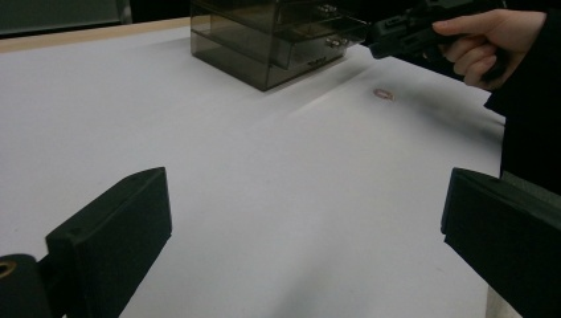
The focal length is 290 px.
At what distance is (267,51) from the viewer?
32.6 cm

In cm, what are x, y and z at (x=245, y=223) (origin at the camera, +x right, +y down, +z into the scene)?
(-2.5, 4.5, 20.5)

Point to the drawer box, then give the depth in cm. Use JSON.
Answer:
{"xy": [271, 40], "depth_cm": 31.8}

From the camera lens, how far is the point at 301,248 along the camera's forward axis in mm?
197

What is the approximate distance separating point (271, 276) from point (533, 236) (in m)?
0.142

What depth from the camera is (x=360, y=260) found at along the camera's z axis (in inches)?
7.82

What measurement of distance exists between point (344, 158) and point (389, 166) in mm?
47

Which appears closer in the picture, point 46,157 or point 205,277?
point 205,277

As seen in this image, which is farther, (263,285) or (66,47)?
(66,47)

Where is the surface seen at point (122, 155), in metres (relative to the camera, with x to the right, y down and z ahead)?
(-0.128, -0.003, 0.232)

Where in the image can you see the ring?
[383,94]

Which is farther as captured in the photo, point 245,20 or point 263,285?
point 245,20

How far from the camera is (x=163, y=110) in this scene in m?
0.289

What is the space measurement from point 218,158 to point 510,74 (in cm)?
35.4

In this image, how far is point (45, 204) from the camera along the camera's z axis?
0.187 m

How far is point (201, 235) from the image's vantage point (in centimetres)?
19.1

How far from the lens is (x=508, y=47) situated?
332 mm

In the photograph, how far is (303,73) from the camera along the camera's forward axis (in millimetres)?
413
